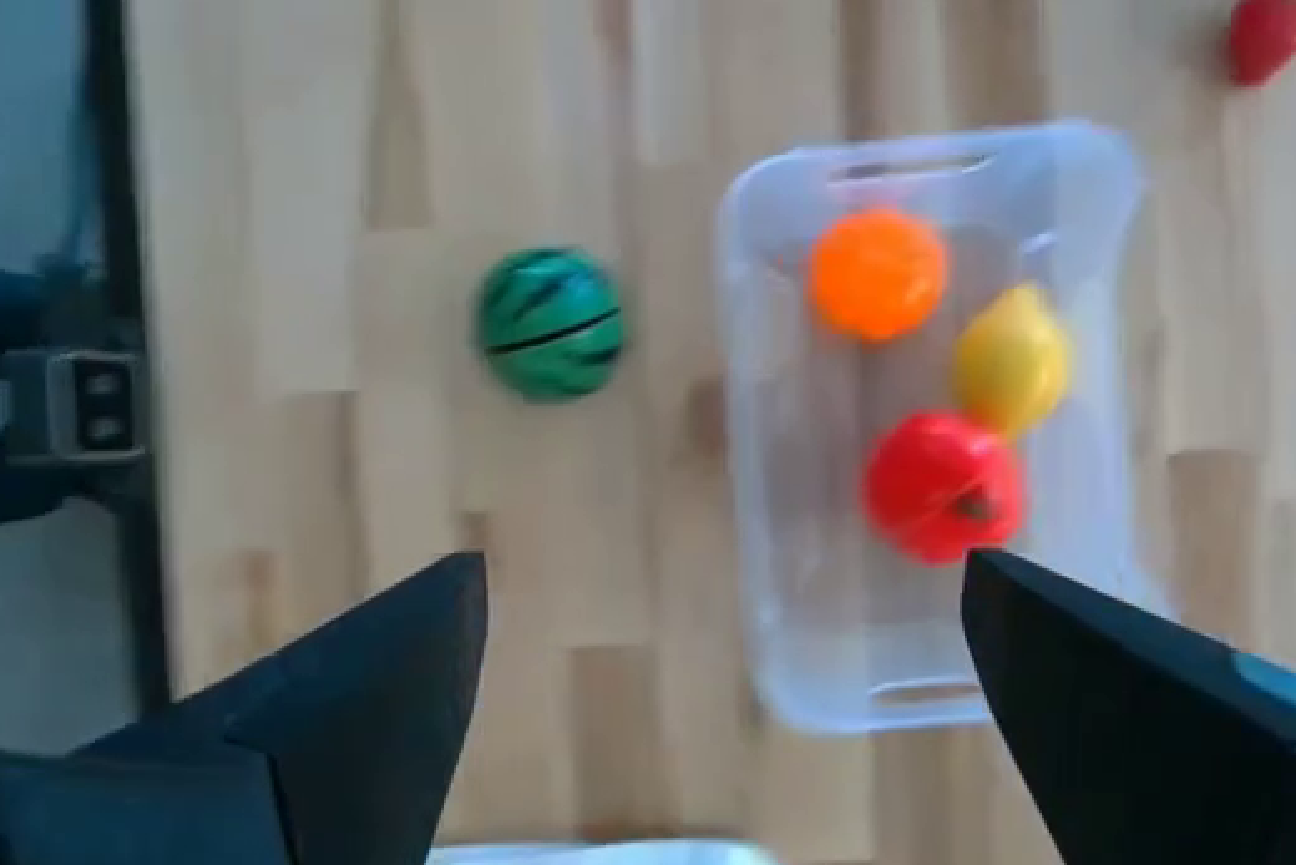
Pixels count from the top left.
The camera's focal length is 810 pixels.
How far should the jaws open to grab the orange? A rough figure will do.
Answer: Approx. 52mm
Hey, how wide's the lemon? A rough figure will do.
Answer: Approx. 46mm
Measured side to side, is the red pepper at x=945, y=477 larger than 40mm?
Answer: Yep
Checking: how far is the lemon at x=1010, y=352 from the red pepper at x=945, y=477? A rough figure will do.
Answer: Approx. 53mm
